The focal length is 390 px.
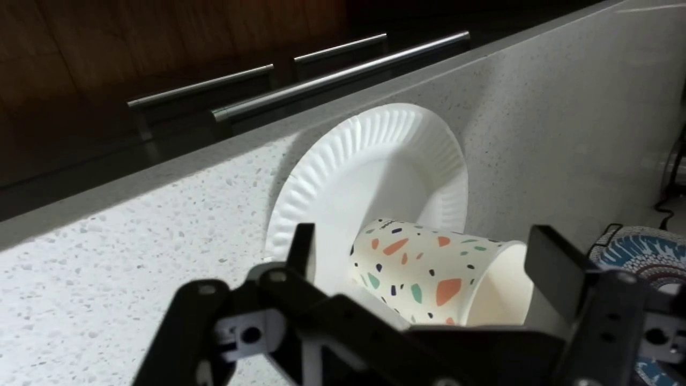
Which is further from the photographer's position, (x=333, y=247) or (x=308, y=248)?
(x=333, y=247)

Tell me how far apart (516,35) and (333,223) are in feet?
1.042

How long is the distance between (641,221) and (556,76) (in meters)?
0.793

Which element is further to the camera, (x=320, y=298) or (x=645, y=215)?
(x=645, y=215)

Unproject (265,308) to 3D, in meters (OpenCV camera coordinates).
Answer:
(-0.023, 0.032, 0.110)

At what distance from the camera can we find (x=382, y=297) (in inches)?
11.08

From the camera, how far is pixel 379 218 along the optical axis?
319 mm

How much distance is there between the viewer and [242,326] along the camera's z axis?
0.364 ft

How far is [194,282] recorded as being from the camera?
0.350ft

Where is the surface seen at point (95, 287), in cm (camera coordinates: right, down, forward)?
(-12.2, 4.5, 19.1)

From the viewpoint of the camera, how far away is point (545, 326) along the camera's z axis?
0.697 meters

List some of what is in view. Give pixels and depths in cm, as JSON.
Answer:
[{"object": "cup", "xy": [412, 268], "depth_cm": 25.5}]

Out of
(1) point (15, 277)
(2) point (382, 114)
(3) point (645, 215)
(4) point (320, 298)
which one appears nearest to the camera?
(4) point (320, 298)

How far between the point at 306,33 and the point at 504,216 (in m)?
0.995

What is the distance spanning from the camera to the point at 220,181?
0.221 meters

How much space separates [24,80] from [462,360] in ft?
3.501

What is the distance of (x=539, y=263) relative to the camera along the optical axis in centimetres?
15.0

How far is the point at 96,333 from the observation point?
0.645ft
